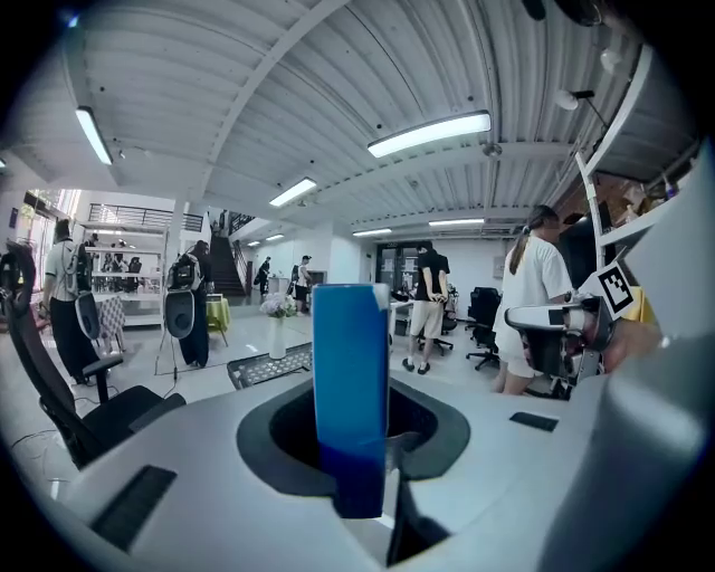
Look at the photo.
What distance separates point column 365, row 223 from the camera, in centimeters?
479.7 centimeters
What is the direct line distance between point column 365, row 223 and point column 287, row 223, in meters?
2.257 meters
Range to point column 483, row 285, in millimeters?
4301 millimeters
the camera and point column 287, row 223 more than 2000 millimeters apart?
yes
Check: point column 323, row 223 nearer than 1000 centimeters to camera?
yes
